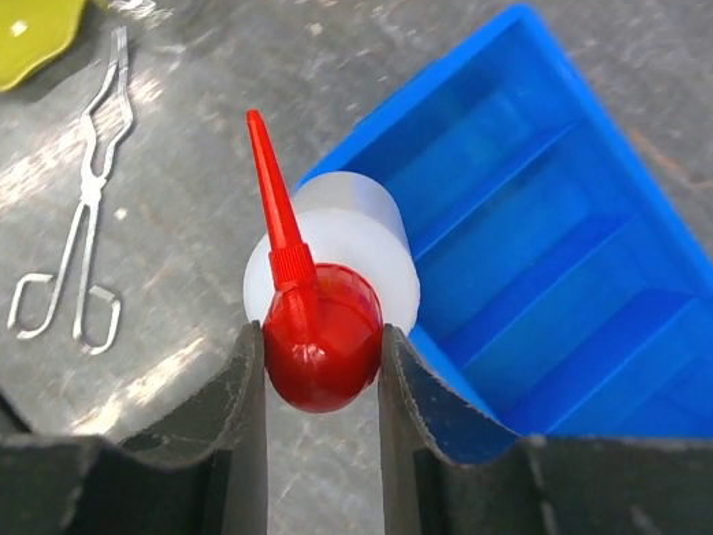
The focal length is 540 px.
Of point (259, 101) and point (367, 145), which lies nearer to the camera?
Point (367, 145)
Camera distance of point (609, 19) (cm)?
~44.5 centimeters
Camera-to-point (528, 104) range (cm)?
~40.9 centimeters
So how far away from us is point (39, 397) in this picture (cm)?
~39.5 centimeters
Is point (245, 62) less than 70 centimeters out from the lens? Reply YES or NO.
YES
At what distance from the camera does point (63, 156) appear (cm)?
~38.4 centimeters
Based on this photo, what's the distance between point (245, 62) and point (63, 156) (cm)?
~15.2 centimeters
